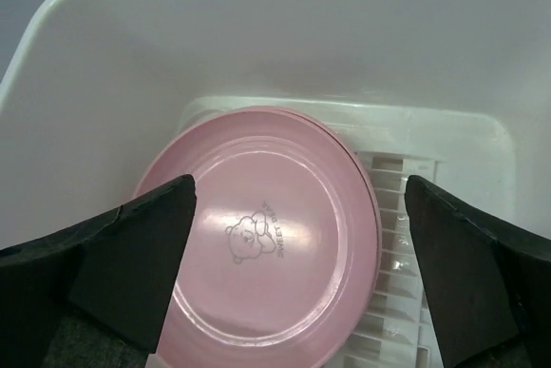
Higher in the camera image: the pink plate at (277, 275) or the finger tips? the finger tips
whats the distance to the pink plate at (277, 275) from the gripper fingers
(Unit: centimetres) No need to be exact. 14 centimeters
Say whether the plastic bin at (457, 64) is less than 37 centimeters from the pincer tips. yes
